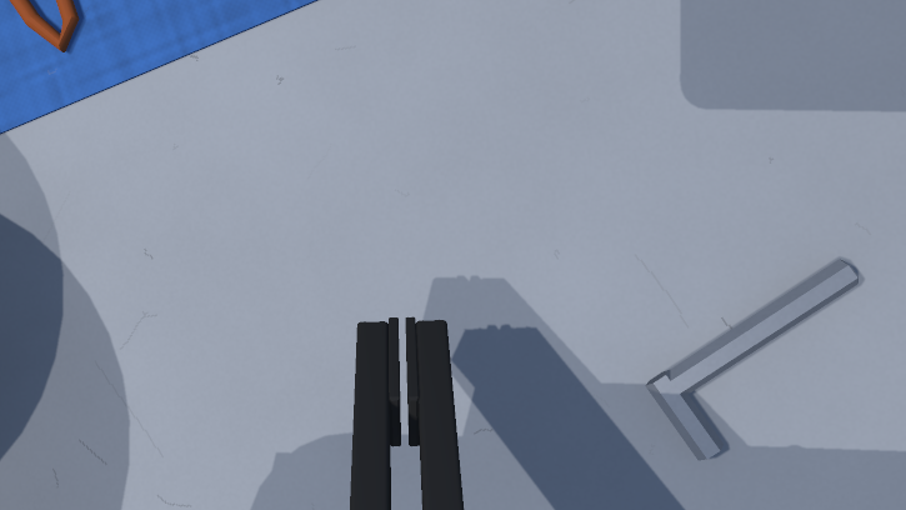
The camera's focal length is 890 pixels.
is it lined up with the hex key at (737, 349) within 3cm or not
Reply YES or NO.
NO
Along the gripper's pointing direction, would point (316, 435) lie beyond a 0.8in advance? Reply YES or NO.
NO
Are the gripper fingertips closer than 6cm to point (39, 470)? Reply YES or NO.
NO
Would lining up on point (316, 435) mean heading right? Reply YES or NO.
NO
